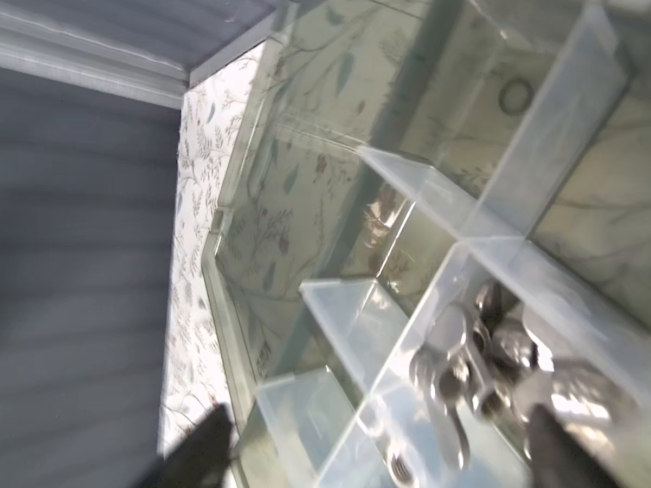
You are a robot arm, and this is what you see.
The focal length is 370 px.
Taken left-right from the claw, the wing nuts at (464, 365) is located 0.034m to the right.
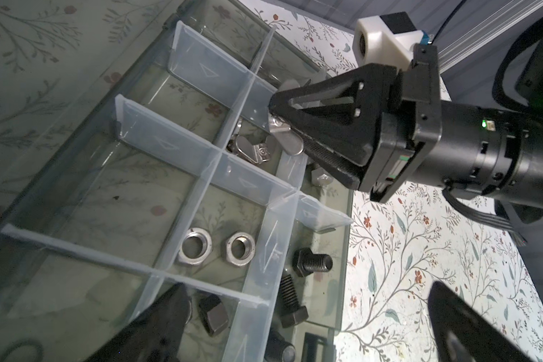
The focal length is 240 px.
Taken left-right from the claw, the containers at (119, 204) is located 0.128m to the left.
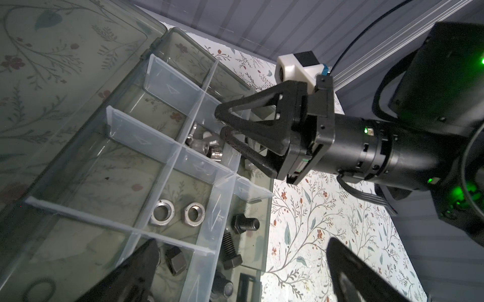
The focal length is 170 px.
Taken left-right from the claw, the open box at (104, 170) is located 0.133m to the left.
